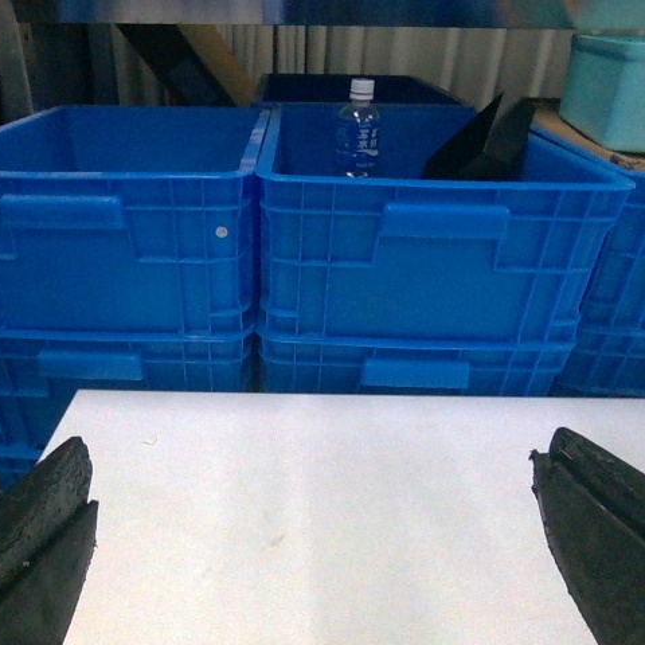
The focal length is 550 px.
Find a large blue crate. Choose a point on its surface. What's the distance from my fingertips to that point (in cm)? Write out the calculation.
Where the fingertips would meet: pixel (319, 458), depth ≈ 10.0 cm
Large blue crate: pixel (329, 366), depth ≈ 54.1 cm
Forward = object depth - fingertip depth = 54.1 - 10.0 = 44.1 cm
Right of the fingertips ≈ 4.9 cm
Down from the fingertips ≈ 0.7 cm
Total distance = √(forward² + right² + down²) = √(44.1² + 4.9² + 0.7²) = 44.4 cm
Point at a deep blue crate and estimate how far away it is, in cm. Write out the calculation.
Location: (395, 254)
Edges: (262, 218), (609, 228)
Apparent span = √((609 - 262)² + (228 - 218)²) = 347 px
Real span ≈ 29.7 cm
Distance from the camera = focal length × real span / apparent span = 550 × 29.7 / 347 = 47.1 cm
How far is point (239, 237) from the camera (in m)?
0.476
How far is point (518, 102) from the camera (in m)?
0.633
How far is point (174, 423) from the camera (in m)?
0.494
